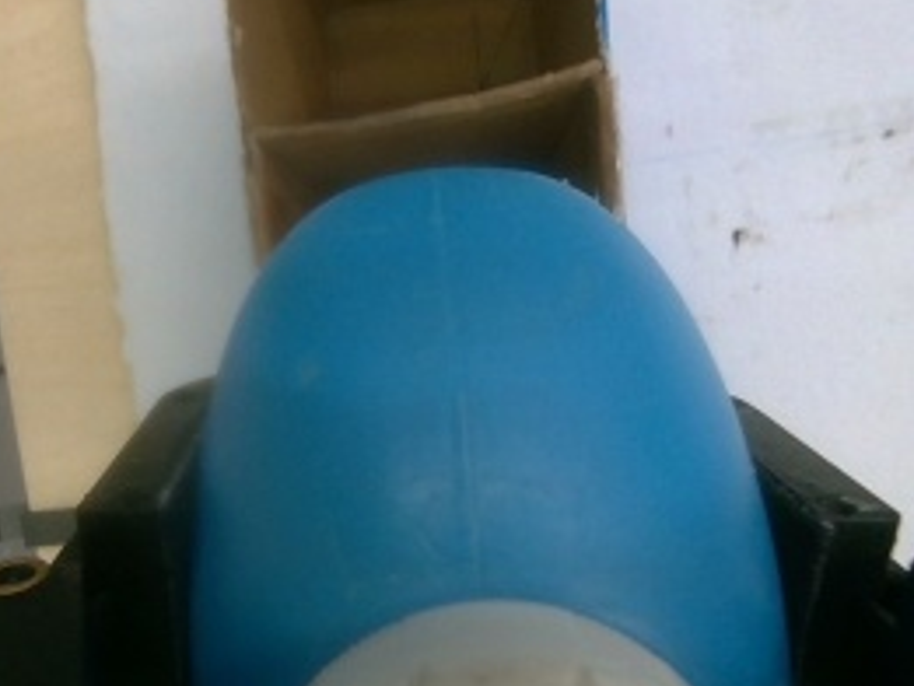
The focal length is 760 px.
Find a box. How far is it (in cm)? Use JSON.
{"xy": [400, 78], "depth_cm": 36.2}
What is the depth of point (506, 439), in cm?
6.8
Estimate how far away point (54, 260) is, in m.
0.418
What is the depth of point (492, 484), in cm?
6.6
